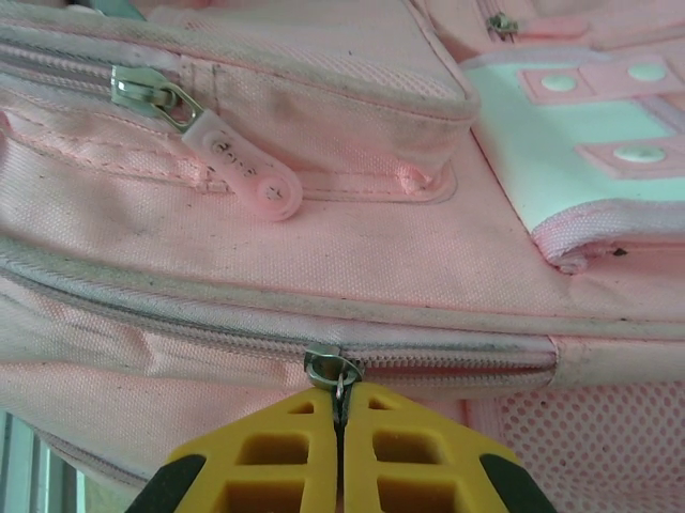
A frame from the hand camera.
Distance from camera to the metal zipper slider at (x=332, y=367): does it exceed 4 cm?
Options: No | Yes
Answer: Yes
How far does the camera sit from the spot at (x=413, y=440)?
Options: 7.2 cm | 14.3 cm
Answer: 7.2 cm
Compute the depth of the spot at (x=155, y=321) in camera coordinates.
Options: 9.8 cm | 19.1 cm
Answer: 9.8 cm
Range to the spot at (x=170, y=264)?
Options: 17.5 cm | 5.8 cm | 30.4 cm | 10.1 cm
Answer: 10.1 cm
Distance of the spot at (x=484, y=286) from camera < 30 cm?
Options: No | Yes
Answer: Yes
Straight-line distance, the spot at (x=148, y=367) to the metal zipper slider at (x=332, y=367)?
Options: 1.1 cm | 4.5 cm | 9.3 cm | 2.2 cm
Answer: 4.5 cm
